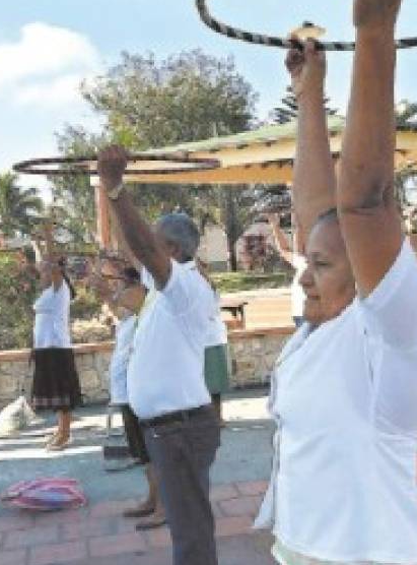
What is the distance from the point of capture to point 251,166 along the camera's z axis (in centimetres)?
1045

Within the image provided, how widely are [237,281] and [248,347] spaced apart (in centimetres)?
2353

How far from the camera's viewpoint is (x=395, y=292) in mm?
1440

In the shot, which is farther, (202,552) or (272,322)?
(272,322)

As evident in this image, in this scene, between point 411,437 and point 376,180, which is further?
point 411,437

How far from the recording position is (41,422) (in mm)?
9037

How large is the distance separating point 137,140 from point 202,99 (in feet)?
11.9

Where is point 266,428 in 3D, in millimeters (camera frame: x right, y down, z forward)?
(552, 1390, 7936)

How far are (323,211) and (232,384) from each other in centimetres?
799

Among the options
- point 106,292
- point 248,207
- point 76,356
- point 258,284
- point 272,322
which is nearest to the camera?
point 106,292

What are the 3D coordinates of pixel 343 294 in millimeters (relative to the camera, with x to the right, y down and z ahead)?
(282, 24, 1744)

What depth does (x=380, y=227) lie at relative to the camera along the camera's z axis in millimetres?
1442

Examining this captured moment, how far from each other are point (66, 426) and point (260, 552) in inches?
140

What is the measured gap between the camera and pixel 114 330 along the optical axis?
10.9 meters

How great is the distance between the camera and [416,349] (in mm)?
1531

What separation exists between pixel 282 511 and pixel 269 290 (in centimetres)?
2762

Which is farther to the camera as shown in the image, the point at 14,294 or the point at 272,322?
the point at 272,322

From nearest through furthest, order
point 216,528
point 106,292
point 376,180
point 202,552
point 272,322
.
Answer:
1. point 376,180
2. point 202,552
3. point 216,528
4. point 106,292
5. point 272,322

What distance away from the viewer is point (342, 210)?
146cm

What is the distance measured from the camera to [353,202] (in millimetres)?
1437

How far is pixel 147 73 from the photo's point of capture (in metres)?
33.6

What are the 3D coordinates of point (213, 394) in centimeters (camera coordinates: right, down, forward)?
(4, 88, 656)

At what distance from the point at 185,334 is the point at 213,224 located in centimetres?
3773
